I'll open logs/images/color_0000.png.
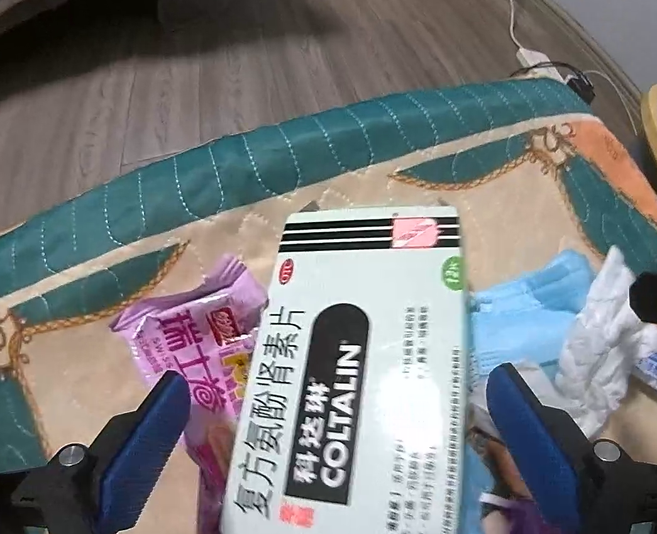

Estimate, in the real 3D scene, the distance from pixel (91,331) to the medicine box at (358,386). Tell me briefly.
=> 11.7 cm
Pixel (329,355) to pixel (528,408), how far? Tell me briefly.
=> Best guess: 6.2 cm.
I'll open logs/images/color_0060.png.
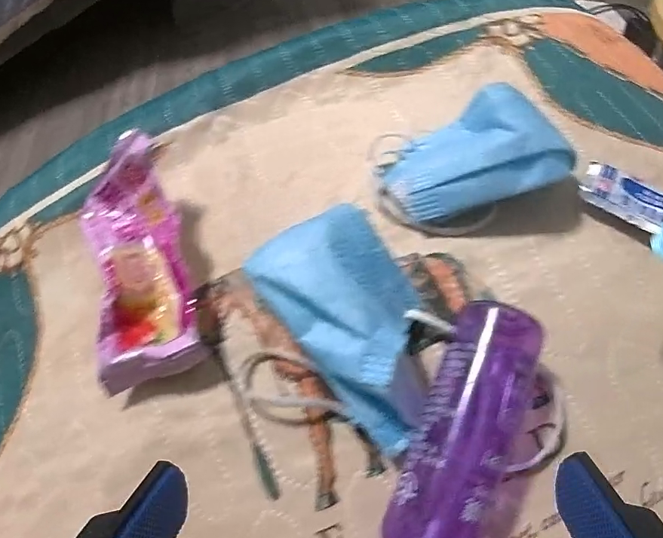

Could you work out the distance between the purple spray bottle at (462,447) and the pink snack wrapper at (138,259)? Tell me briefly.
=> About 15.4 cm.
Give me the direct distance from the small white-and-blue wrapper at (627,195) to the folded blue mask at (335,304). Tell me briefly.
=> ~14.1 cm
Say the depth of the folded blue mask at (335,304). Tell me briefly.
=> About 15.4 cm from the camera.
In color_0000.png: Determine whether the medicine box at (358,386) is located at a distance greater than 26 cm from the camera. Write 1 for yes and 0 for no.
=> 0
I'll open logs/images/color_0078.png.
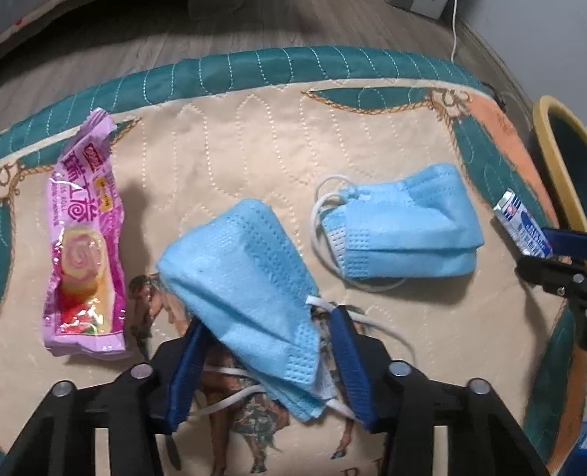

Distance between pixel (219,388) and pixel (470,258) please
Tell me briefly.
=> Straight line: 13.2 cm.
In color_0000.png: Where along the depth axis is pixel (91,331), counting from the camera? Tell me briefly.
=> 14.4 cm, roughly.
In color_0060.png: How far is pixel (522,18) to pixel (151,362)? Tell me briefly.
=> Roughly 28.5 cm.
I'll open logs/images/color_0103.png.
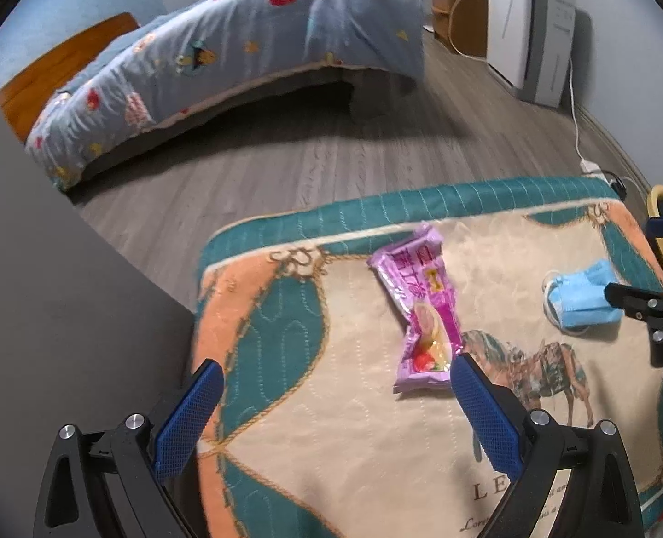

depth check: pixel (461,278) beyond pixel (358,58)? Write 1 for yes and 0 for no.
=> 0
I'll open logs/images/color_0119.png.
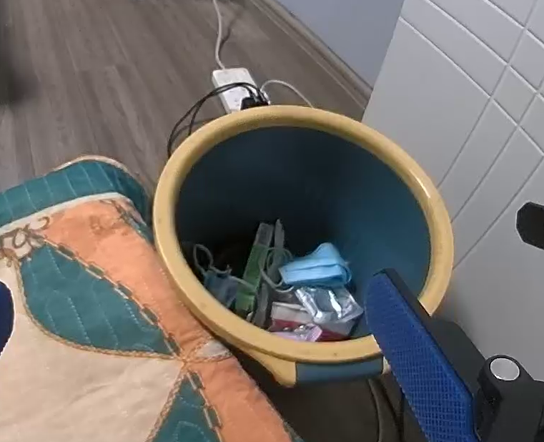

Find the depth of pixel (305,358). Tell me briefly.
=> Somewhere near 28.6 cm.
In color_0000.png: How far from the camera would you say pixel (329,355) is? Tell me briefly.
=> Around 12.1 cm.
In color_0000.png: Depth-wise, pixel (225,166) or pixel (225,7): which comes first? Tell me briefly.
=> The closer one is pixel (225,166).
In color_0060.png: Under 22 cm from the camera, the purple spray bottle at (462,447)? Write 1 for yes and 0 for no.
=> 1
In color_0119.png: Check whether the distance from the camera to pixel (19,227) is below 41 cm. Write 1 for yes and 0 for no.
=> 1
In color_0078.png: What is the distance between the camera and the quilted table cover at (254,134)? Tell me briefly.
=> 15.1 cm, roughly.
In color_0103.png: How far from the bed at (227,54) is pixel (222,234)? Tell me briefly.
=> Roughly 68.0 cm in a straight line.
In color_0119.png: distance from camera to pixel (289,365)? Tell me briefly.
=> Roughly 28.8 cm from the viewpoint.
